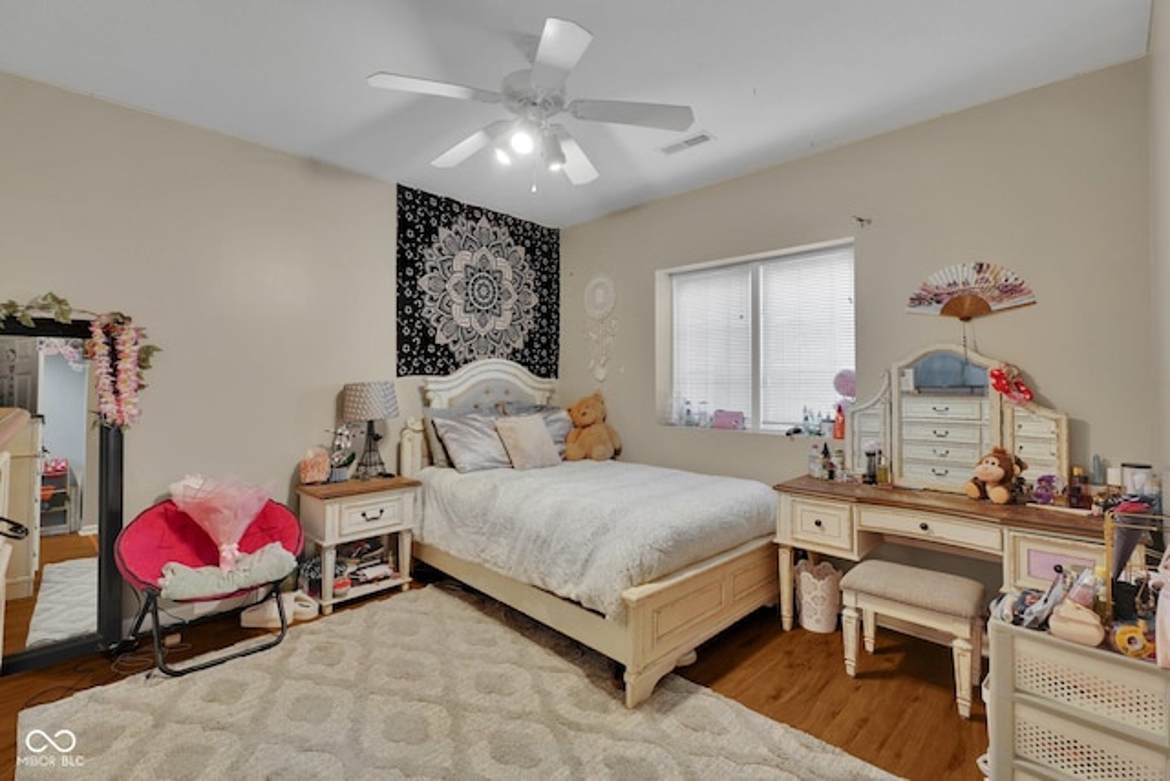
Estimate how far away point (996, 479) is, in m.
2.289
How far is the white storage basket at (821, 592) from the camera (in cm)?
272.9
